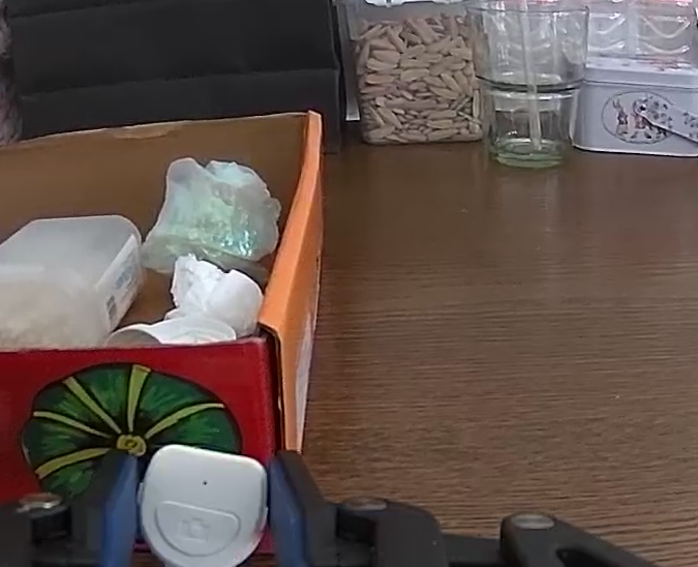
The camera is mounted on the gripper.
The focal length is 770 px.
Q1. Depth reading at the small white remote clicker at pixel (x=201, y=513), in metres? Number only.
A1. 0.120

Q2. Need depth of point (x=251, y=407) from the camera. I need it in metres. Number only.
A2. 0.183

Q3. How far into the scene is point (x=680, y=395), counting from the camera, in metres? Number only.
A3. 0.271

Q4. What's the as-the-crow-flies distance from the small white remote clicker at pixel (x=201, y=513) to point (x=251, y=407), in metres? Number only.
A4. 0.063

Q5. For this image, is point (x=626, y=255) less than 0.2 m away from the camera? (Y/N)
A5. N.

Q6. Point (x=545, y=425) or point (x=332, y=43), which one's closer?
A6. point (x=545, y=425)

